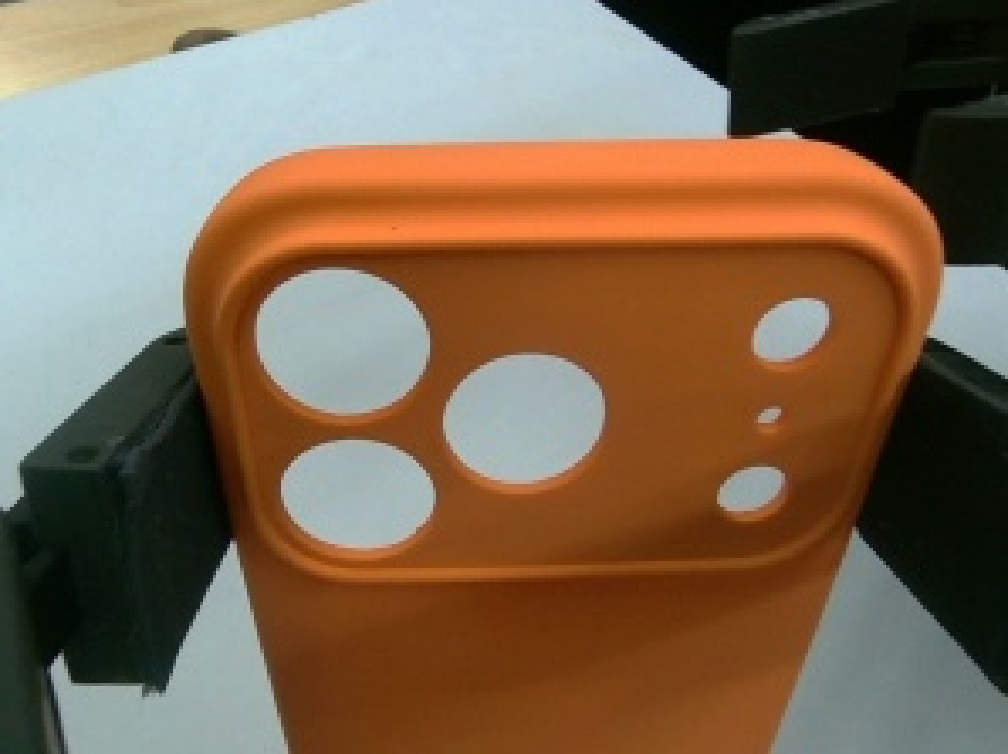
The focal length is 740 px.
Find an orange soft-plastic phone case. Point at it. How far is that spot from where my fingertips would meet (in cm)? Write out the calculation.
Where the fingertips would meet: at (525, 361), depth ≈ 11.2 cm
Orange soft-plastic phone case: at (586, 613), depth ≈ 8.2 cm
Ahead = object depth - fingertip depth = 8.2 - 11.2 = -3.0 cm
Right of the fingertips ≈ 0.4 cm
Down from the fingertips ≈ 2.8 cm
Straight-line distance = √(ahead² + right² + down²) = √((-3.0)² + 0.4² + 2.8²) = 4.1 cm
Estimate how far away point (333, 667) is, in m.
0.087
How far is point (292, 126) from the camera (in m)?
0.351
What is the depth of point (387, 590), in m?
0.080
